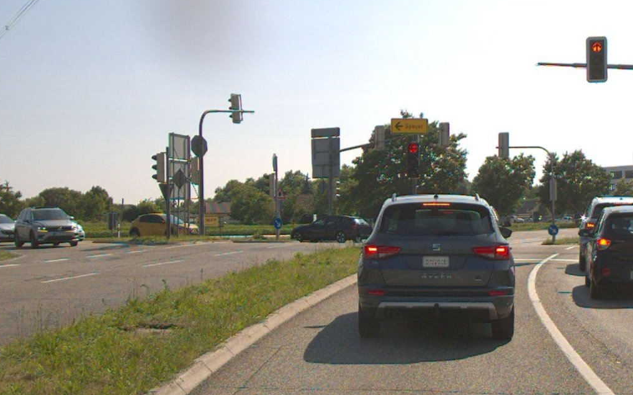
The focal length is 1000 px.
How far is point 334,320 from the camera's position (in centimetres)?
1313

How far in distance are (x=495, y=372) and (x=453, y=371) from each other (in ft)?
1.27

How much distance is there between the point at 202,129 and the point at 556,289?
29.0 metres

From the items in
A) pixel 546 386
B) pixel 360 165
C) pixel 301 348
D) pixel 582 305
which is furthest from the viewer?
pixel 360 165

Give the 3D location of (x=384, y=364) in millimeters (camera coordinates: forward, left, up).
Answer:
(9490, -644, -1518)

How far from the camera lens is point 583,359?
9728 mm

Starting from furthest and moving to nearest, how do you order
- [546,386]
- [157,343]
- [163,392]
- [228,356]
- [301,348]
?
[301,348]
[228,356]
[157,343]
[546,386]
[163,392]

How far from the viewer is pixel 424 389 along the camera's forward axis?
8.24m

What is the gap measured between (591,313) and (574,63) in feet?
61.7

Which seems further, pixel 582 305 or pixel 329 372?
pixel 582 305

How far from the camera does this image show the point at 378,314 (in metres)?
11.0

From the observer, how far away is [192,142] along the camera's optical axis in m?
44.5

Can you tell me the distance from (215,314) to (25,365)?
3.43 metres

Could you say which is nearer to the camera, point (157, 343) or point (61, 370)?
point (61, 370)

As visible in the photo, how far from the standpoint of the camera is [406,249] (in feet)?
35.6

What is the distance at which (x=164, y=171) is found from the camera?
4058cm

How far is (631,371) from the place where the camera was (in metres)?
9.13

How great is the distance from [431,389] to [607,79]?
81.5 feet

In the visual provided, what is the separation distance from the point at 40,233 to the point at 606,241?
29.5 meters

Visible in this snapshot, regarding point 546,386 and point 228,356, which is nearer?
point 546,386

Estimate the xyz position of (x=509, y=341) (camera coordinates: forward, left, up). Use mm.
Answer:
(11078, -2157, -1535)

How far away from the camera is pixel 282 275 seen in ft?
60.8

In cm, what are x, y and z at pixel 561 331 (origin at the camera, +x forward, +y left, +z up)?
(1185, -294, -153)
